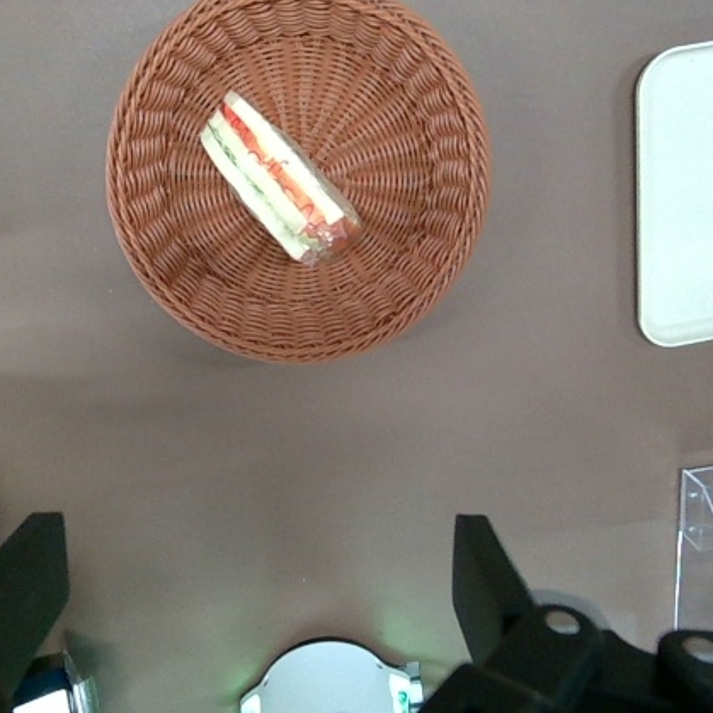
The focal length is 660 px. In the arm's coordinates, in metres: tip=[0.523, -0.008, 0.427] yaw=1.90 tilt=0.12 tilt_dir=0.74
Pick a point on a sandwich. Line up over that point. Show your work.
Sandwich: pixel (276, 177)
Going straight down, the gripper lands at: (272, 241)
Gap right in the picture: about 0.005 m
Gap up in the picture: about 0.061 m
Picture right, in the arm's axes = (cos(yaw), sin(yaw)) = (cos(1.90), sin(1.90)) = (-0.323, 0.946)
Picture up, in the arm's axes = (-sin(yaw), cos(yaw)) = (-0.946, -0.323)
Move = gap right * picture right + gap up * picture up = 0.005 * (-0.323, 0.946) + 0.061 * (-0.946, -0.323) = (-0.059, -0.015) m
Goal = tip + move = (0.523, -0.008) + (-0.059, -0.015) = (0.464, -0.023) m
Length of the move = sqrt((-0.059)^2 + (-0.015)^2) = 0.061 m
Lined up before moving (within 0.02 m)? 0.061 >= 0.02, so no
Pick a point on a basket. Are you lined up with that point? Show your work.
Basket: pixel (421, 262)
Going straight down, the gripper lands at: (272, 241)
Gap right in the picture: about 0.123 m
Gap up in the picture: about -0.017 m
Picture right, in the arm's axes = (cos(yaw), sin(yaw)) = (cos(1.90), sin(1.90)) = (-0.323, 0.946)
Picture up, in the arm's axes = (-sin(yaw), cos(yaw)) = (-0.946, -0.323)
Move = gap right * picture right + gap up * picture up = 0.123 * (-0.323, 0.946) + (-0.017) * (-0.946, -0.323) = (-0.024, 0.122) m
Goal = tip + move = (0.523, -0.008) + (-0.024, 0.122) = (0.499, 0.114) m
Length of the move = sqrt((-0.024)^2 + 0.122^2) = 0.124 m
Lined up (within 0.02 m)? 0.124 >= 0.02, so no
